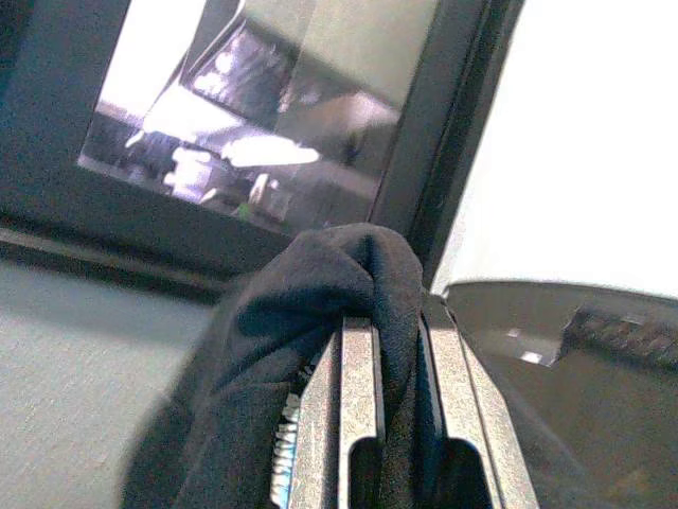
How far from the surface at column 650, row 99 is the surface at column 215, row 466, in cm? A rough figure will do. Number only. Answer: 59
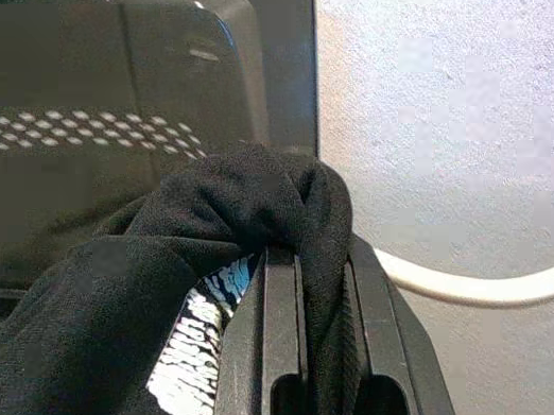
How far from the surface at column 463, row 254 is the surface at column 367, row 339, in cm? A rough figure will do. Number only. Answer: 41
